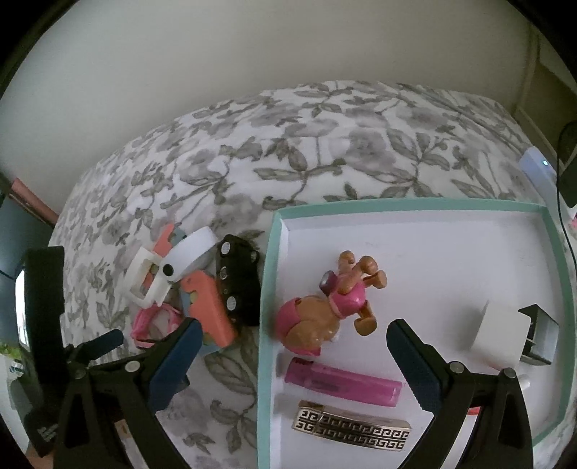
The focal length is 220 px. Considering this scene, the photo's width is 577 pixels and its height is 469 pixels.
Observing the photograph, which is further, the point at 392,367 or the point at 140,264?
the point at 140,264

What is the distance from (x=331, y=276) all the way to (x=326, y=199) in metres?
0.085

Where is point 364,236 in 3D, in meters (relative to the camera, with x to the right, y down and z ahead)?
(0.058, -0.015, 0.174)

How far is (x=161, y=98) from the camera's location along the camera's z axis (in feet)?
1.156

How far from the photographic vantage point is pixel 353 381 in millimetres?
125

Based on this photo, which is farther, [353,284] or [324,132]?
[324,132]

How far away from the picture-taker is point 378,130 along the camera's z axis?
0.213 meters

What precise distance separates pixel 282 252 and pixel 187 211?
137 mm

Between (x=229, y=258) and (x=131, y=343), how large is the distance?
168 millimetres

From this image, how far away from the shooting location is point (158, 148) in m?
0.339

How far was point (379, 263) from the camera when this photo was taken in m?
0.163

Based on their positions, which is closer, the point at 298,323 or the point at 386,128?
the point at 298,323

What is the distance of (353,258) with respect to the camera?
0.163 meters

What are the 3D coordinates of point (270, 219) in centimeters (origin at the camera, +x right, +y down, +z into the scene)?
(-2.1, -3.2, 20.5)

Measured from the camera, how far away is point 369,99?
0.839 ft

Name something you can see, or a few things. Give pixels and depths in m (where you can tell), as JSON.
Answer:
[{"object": "teal-rimmed white tray", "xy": [268, 289], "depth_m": 0.151}, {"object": "pink lighter", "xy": [342, 382], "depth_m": 0.126}, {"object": "pink toy dog", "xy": [324, 306], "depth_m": 0.129}, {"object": "white charger", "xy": [504, 336]}, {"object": "gold patterned clip", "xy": [353, 425], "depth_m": 0.108}]

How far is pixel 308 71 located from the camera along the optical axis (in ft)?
1.039

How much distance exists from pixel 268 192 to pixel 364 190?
0.094 metres
